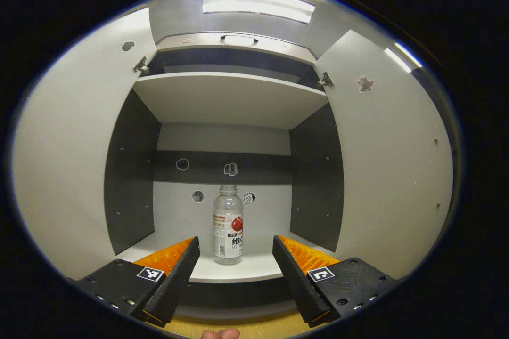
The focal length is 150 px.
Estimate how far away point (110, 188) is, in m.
0.20
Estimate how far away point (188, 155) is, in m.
0.47
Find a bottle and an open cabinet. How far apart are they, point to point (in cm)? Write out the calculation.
Bottle: at (228, 225), depth ≈ 25.8 cm
Open cabinet: at (229, 99), depth ≈ 33.7 cm
Gap in the image plane ≈ 31.9 cm
Depth gap = 33.7 − 25.8 = 7.9 cm
Total distance = √(gap in the image plane² + depth gap²) = √(31.9² + 7.9²) = 32.9 cm
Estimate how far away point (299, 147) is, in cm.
46.3
